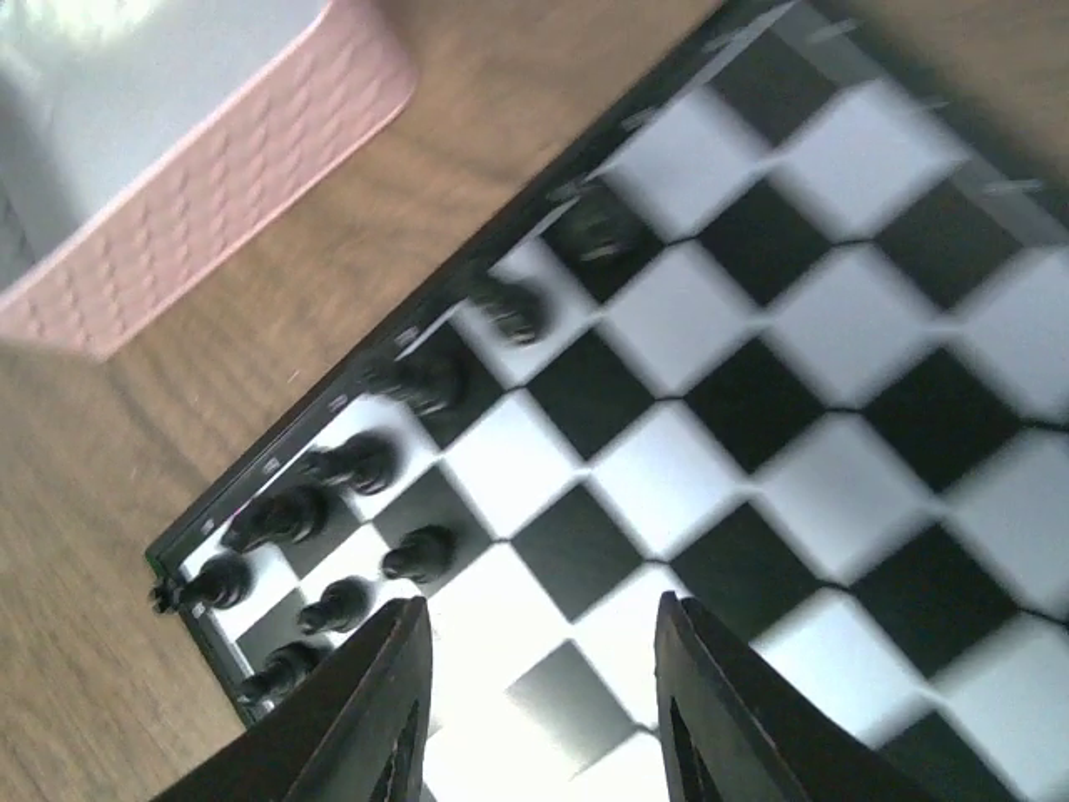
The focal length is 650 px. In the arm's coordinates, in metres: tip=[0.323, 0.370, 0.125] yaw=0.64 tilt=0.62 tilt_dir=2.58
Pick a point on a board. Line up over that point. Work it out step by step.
Board: at (802, 420)
Going straight down, the gripper lands at: (622, 567)
Gap right in the picture ≈ 0.048 m
Gap up in the picture ≈ 0.040 m
Picture right, in the arm's axes = (cos(yaw), sin(yaw)) = (cos(0.64), sin(0.64)) = (0.802, 0.597)
Picture up, in the arm's axes = (-sin(yaw), cos(yaw)) = (-0.597, 0.802)
Move = gap right × picture right + gap up × picture up = 0.048 × (0.802, 0.597) + 0.040 × (-0.597, 0.802) = (0.015, 0.061) m
Goal = tip + move = (0.323, 0.370) + (0.015, 0.061) = (0.338, 0.431) m
Distance to move = √(0.015² + 0.061²) = 0.063 m
Lined up before the move (within 0.02 m)? 0.063 ≥ 0.02, so no
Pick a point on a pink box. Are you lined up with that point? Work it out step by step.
Pink box: at (201, 201)
Going straight down, the gripper lands at: (622, 567)
Gap right in the picture ≈ -0.135 m
Gap up in the picture ≈ 0.115 m
Picture right, in the arm's axes = (cos(yaw), sin(yaw)) = (cos(0.64), sin(0.64)) = (0.802, 0.597)
Picture up, in the arm's axes = (-sin(yaw), cos(yaw)) = (-0.597, 0.802)
Move = gap right × picture right + gap up × picture up = -0.135 × (0.802, 0.597) + 0.115 × (-0.597, 0.802) = (-0.177, 0.012) m
Goal = tip + move = (0.323, 0.370) + (-0.177, 0.012) = (0.146, 0.382) m
Distance to move = √((-0.177)² + 0.012²) = 0.177 m
Lined up (within 0.02 m)? 0.177 ≥ 0.02, so no
